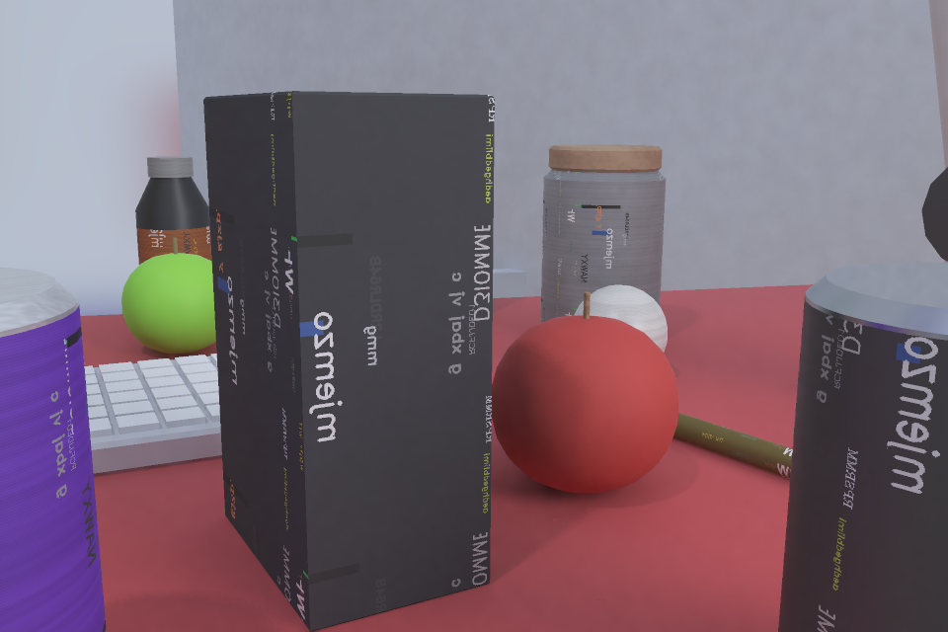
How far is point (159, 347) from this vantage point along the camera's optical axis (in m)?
0.565

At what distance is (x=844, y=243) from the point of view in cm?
272.7

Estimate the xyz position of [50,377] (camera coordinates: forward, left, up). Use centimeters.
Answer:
(18.0, 8.1, -1.2)

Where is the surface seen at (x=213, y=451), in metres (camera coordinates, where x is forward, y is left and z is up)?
(0.401, 0.111, -0.058)

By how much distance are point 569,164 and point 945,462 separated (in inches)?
16.57

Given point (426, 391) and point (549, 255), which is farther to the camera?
point (549, 255)

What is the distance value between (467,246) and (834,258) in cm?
270.3

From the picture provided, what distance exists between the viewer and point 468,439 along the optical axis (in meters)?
0.282

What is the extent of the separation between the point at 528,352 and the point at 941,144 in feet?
8.288

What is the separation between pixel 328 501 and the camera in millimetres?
263

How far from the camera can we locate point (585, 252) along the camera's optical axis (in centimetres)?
57.7

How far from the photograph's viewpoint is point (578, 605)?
0.284m

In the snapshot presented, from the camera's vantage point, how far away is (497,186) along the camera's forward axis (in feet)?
11.845

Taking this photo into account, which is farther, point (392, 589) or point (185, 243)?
point (185, 243)

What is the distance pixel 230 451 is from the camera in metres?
0.329

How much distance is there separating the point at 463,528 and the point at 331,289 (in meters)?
0.088

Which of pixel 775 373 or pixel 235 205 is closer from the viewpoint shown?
pixel 235 205
